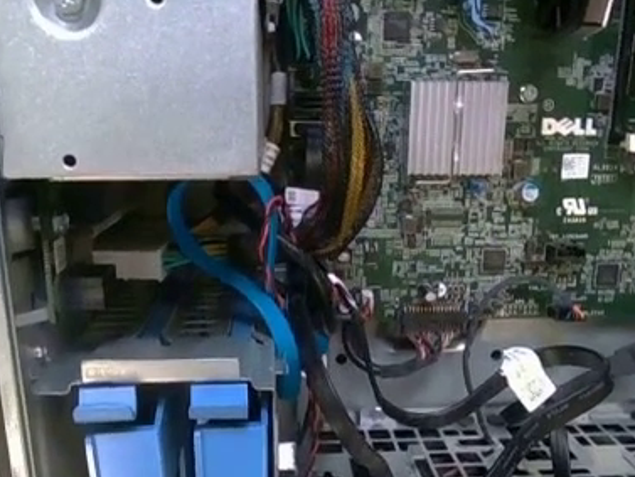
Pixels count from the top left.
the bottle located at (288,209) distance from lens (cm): not in view
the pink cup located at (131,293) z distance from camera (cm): no pink cup in this image
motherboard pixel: (521,152)
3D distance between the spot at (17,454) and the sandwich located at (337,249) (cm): not in this picture
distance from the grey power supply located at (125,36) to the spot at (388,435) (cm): 24.0
